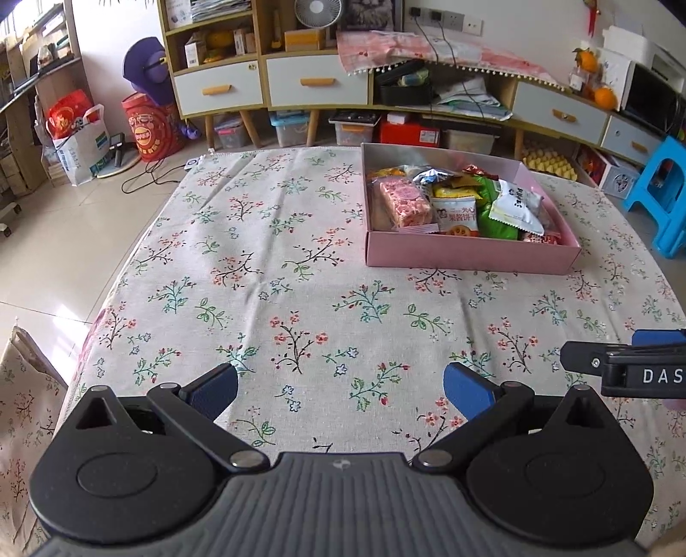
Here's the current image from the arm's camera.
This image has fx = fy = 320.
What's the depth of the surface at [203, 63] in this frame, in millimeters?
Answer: Around 921 mm.
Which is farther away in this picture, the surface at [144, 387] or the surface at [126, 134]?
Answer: The surface at [126, 134] is the farther one.
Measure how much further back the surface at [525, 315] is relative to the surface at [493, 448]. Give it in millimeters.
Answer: About 223 mm.
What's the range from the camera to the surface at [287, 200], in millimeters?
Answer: 396 mm, roughly.
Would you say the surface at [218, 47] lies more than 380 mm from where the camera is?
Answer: yep
